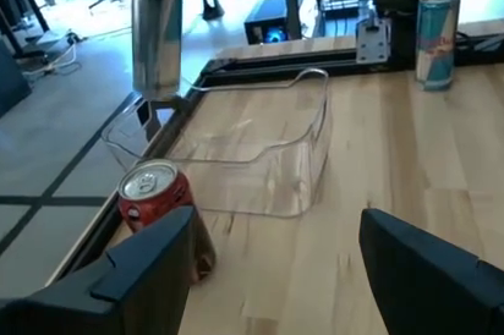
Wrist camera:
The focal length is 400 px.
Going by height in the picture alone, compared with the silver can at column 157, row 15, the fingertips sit lower.
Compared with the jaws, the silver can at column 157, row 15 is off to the left.
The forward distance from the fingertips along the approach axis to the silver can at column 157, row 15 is 31.1 centimeters.
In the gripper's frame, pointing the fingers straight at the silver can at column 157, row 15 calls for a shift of 9.5 centimeters to the left and 5.6 centimeters up.
